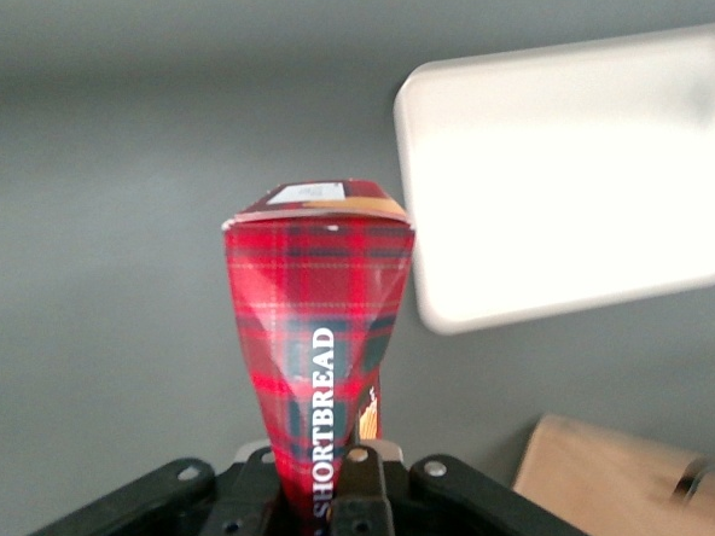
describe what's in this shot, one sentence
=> A black gripper holds a red tartan shortbread box over a grey surface, with a white rounded tray at upper right and part of a tan object at lower right.
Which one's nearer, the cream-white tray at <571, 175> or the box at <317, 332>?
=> The box.
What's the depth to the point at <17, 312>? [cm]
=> 44.2 centimeters.
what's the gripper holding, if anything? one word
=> box
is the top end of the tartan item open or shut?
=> shut
